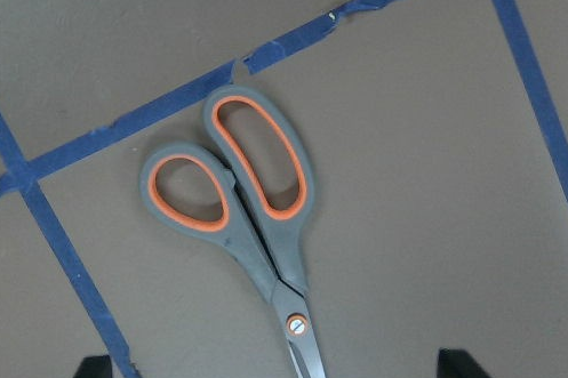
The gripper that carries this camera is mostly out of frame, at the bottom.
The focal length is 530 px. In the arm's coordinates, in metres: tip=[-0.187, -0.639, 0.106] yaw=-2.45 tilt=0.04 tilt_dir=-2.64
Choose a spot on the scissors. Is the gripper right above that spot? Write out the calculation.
Scissors: pixel (258, 233)
Spot straight below the gripper: (249, 267)
Gap right in the picture ≈ 0.005 m
Gap up in the picture ≈ 0.017 m
Picture right, in the arm's axes = (cos(yaw), sin(yaw)) = (cos(-2.45), sin(-2.45)) = (-0.770, -0.638)
Picture up, in the arm's axes = (-sin(yaw), cos(yaw)) = (0.638, -0.770)
Move = gap right × picture right + gap up × picture up = 0.005 × (-0.770, -0.638) + 0.017 × (0.638, -0.770) = (0.007, -0.016) m
Goal = tip + move = (-0.187, -0.639) + (0.007, -0.016) = (-0.180, -0.655) m
Length of the move = √(0.007² + (-0.016)²) = 0.017 m
Lined up (within 0.02 m)? 0.017 < 0.02, so yes
